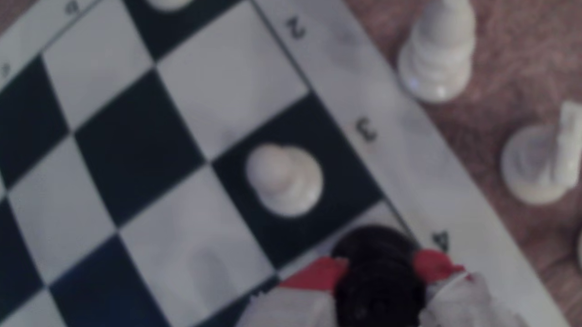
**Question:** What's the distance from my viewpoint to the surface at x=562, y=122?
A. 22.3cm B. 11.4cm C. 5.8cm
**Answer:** B. 11.4cm

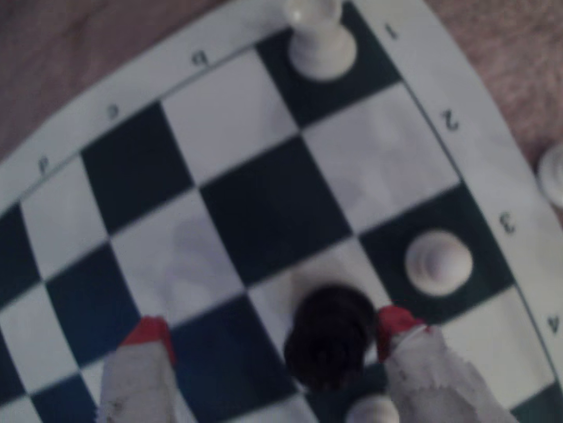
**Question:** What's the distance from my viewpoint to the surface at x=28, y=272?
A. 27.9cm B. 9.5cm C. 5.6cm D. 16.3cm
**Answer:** D. 16.3cm

